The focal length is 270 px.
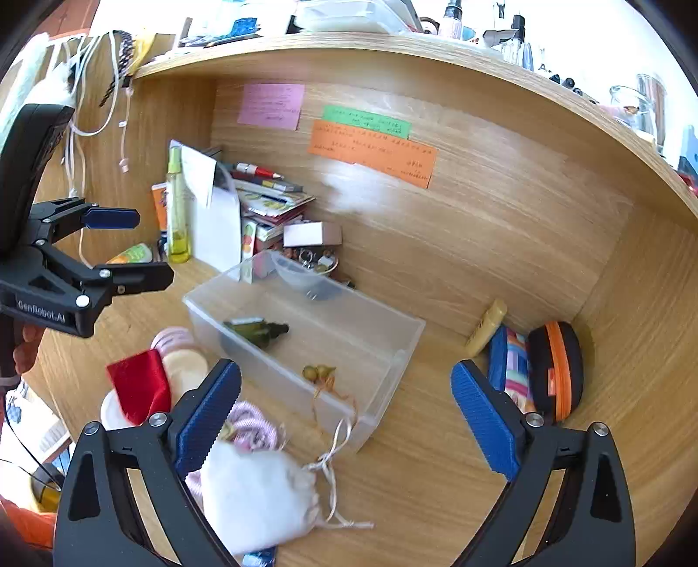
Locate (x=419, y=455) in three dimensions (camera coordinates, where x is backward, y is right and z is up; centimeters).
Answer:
(-25.9, 8.6, -19.0)

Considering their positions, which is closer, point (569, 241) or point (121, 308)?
point (569, 241)

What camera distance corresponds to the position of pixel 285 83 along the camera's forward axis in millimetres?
362

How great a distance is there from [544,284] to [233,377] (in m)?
0.433

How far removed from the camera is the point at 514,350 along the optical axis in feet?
1.081

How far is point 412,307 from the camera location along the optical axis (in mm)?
466

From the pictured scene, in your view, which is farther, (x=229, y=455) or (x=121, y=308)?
(x=121, y=308)

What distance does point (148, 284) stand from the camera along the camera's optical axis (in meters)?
0.132

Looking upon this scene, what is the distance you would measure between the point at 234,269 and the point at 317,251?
0.144 metres

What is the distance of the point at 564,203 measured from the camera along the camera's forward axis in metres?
0.274

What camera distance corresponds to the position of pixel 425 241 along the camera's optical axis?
15.98 inches

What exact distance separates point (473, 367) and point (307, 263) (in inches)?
13.74

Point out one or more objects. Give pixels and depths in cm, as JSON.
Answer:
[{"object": "small gourd charm", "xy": [318, 372], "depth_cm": 31.5}]

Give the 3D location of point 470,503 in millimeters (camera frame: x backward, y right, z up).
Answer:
(-209, 142, -241)

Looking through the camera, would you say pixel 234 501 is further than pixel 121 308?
No

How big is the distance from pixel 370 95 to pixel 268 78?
0.199 m

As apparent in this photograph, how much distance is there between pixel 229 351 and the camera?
0.284 m

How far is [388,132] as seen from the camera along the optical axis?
34.6cm
